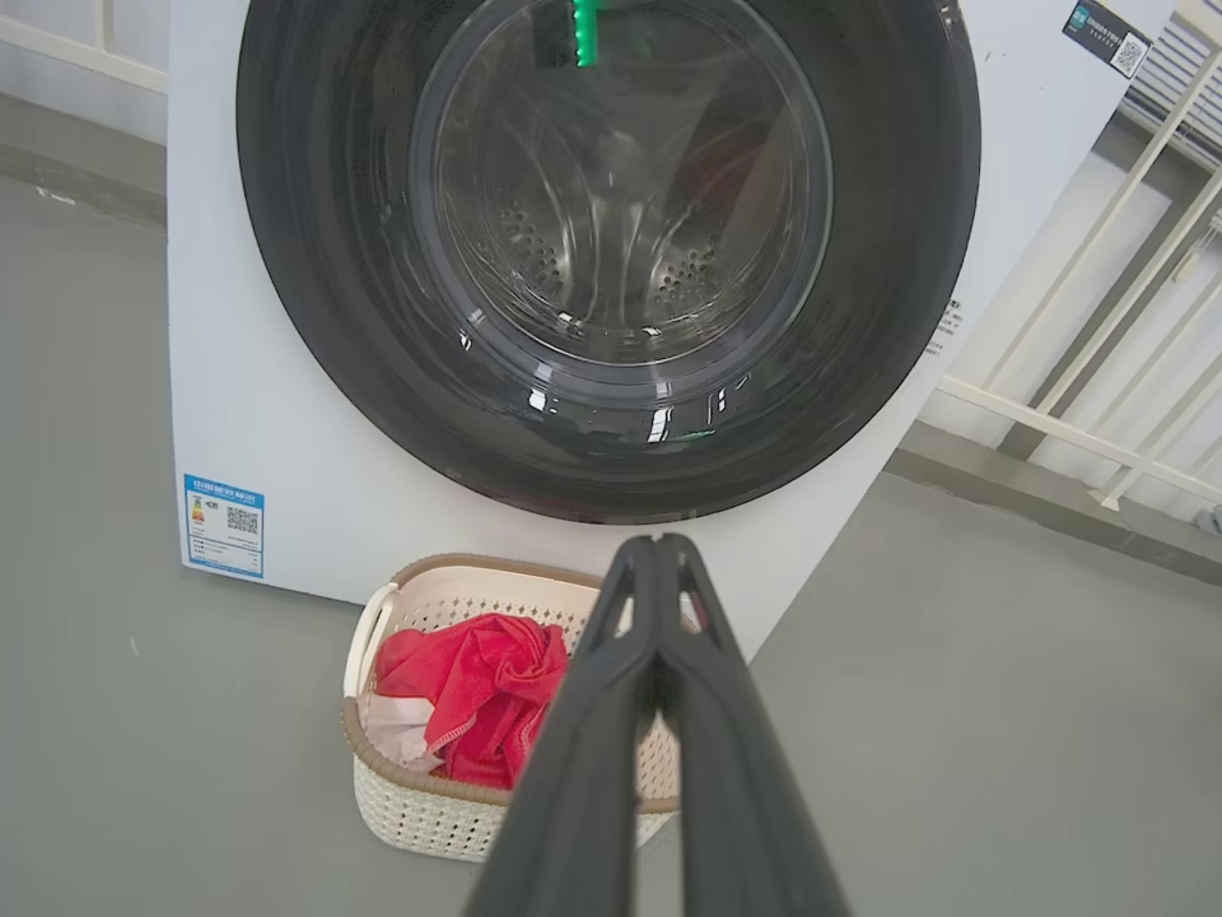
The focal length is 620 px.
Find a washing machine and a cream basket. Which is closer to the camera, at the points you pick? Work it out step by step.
Washing machine: pixel (600, 240), depth: about 48.9 cm
Cream basket: pixel (435, 817), depth: about 43.8 cm
Depths: 43.8 < 48.9
Closer to the camera: cream basket
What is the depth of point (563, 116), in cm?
43.7
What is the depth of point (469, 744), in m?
0.459
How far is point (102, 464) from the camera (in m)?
0.686
